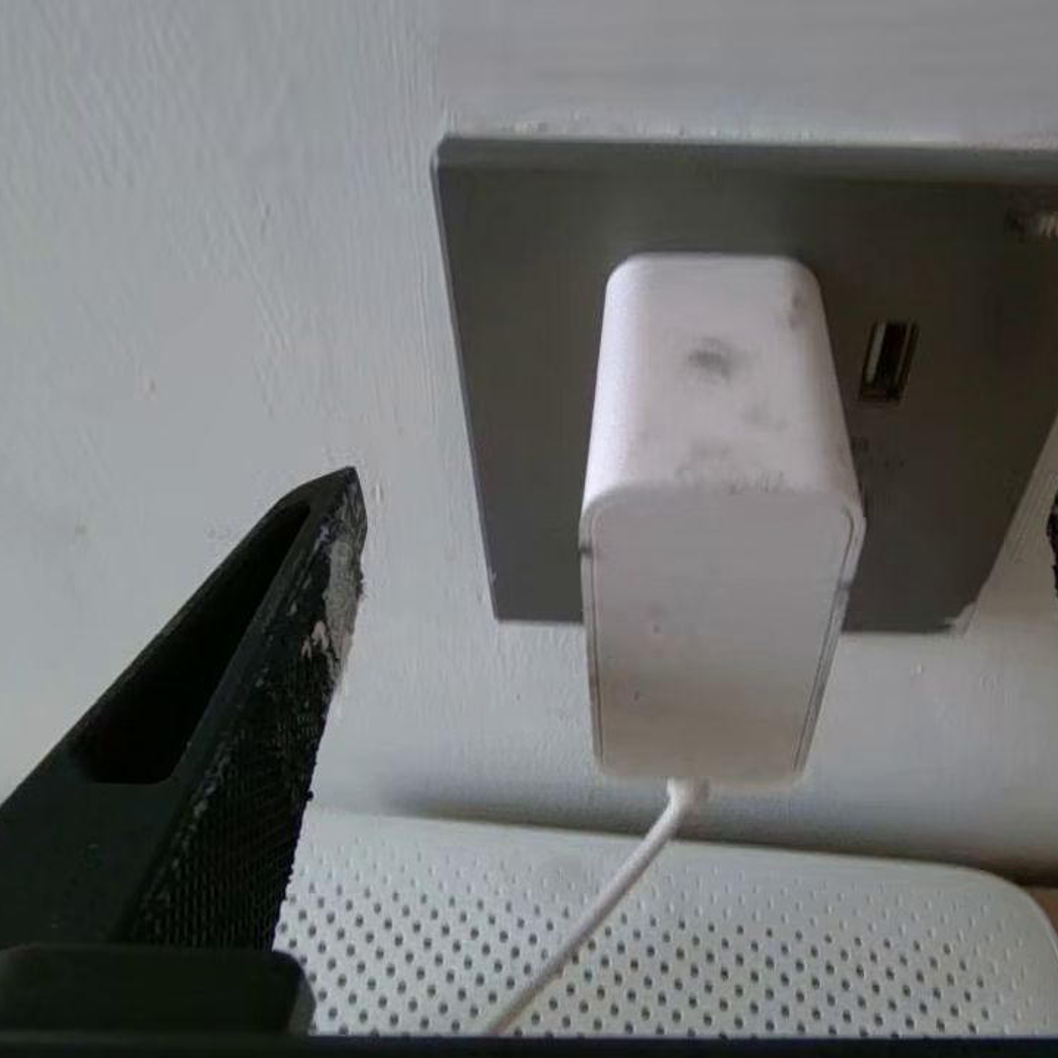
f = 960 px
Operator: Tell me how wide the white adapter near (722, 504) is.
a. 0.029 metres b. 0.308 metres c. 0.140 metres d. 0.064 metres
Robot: a.
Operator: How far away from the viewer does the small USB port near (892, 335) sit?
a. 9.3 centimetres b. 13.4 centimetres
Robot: b.
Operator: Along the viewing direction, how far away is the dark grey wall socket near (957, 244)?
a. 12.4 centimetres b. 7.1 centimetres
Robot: a.
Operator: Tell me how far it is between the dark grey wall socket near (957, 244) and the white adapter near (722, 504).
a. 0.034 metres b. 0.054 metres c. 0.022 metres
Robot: b.
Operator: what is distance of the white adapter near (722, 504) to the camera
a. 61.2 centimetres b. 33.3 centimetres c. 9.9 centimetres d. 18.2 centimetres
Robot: c.
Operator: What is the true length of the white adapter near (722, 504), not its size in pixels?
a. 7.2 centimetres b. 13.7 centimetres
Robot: a.
